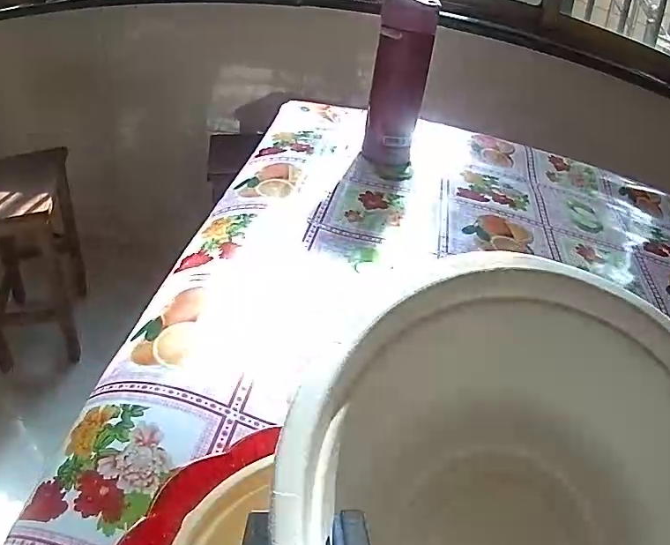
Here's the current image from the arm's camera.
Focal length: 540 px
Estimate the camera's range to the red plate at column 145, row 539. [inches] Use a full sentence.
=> In this image, the depth of the red plate at column 145, row 539 is roughly 8.0 in.
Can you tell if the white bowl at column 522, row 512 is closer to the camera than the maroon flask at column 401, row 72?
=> yes
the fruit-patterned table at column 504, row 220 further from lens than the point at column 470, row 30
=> no
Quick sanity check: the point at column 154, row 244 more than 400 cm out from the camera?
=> no
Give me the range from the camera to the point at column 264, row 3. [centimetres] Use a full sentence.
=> The z-distance from the camera to the point at column 264, row 3 is 130.9 cm.
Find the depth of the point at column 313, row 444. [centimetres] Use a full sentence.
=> In camera coordinates, the point at column 313, row 444 has a depth of 11.2 cm.
